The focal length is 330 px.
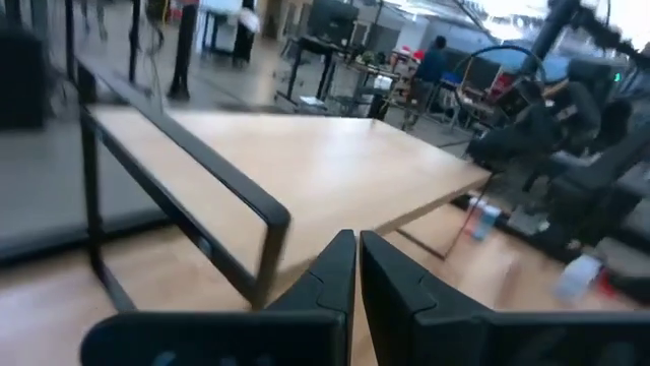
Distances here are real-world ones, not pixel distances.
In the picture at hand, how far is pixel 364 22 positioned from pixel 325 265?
369.6 cm

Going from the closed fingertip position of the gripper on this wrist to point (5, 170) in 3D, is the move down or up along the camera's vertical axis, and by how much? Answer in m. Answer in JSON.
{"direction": "up", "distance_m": 0.095}

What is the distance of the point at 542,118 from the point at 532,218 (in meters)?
0.201

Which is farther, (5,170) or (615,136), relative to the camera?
(5,170)

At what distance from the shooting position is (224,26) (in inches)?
157.85

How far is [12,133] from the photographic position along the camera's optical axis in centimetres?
182.9

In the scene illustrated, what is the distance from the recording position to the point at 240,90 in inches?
133.25

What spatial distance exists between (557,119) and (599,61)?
8.1 cm

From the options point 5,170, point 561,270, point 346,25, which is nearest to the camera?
point 561,270

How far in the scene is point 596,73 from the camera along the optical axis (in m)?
0.413

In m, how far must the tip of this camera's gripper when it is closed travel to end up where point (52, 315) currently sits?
0.240

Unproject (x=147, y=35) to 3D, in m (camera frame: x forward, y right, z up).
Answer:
(3.006, -1.662, 1.392)

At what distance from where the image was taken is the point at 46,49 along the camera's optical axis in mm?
1880

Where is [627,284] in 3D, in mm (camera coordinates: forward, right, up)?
(457, 420, -138)

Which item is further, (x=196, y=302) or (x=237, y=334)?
(x=196, y=302)

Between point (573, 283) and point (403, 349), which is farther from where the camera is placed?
point (573, 283)

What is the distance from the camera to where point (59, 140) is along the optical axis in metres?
1.889

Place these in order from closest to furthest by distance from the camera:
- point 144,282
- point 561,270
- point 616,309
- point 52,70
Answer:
1. point 144,282
2. point 616,309
3. point 561,270
4. point 52,70

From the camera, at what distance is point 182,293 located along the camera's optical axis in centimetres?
26.1

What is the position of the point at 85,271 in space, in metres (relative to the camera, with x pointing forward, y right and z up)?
(0.260, -0.194, -0.069)

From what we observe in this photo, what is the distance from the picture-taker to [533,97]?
0.443 meters

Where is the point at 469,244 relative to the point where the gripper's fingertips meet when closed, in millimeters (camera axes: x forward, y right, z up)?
(333, 181, -60)

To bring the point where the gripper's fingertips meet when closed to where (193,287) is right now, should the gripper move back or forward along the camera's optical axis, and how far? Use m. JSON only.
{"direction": "forward", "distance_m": 0.160}

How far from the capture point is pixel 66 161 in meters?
1.749

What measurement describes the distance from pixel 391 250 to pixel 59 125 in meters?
2.604

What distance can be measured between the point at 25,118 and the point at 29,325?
2429 millimetres

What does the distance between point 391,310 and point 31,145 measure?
2.380 m
